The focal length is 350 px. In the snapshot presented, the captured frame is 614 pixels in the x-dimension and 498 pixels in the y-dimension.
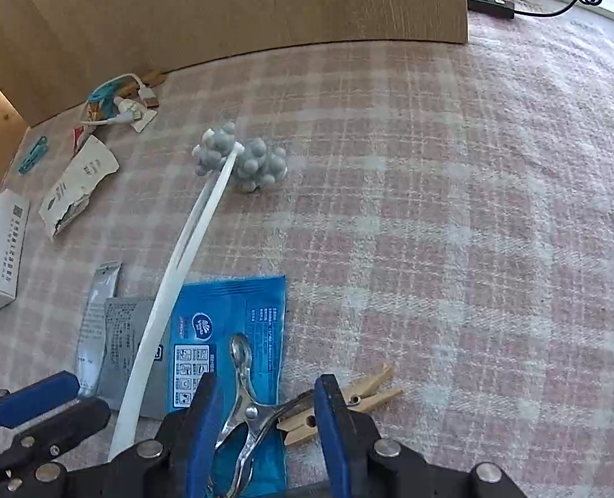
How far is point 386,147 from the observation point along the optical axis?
198mm

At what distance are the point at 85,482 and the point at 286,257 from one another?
146mm

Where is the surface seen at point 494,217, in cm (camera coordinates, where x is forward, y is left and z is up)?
(16.6, -10.0, 1.9)

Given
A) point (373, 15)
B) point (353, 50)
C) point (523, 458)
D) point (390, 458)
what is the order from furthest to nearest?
point (353, 50) > point (373, 15) > point (523, 458) > point (390, 458)

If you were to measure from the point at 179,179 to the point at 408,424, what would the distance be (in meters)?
0.208

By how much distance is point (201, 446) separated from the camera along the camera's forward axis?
74mm

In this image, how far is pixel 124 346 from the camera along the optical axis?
0.180m

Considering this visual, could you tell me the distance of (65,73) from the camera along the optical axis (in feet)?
0.959

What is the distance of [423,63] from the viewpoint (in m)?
0.219

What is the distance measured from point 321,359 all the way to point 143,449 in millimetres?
107

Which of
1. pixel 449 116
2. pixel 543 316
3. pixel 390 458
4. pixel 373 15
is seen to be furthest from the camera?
pixel 373 15

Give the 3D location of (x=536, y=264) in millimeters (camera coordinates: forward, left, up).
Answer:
(150, -118, -4)

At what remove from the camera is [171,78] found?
289mm

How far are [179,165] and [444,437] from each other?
0.778ft

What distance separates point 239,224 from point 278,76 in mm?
131

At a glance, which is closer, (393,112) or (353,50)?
(393,112)

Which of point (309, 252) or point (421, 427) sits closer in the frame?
point (421, 427)

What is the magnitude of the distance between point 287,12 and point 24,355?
35.9 centimetres

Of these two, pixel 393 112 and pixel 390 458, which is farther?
pixel 393 112

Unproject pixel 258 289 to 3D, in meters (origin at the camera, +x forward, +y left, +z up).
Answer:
(0.178, 0.025, -0.021)

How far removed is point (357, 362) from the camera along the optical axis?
0.157 metres

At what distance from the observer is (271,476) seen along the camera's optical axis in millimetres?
141

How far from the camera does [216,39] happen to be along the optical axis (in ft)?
0.850
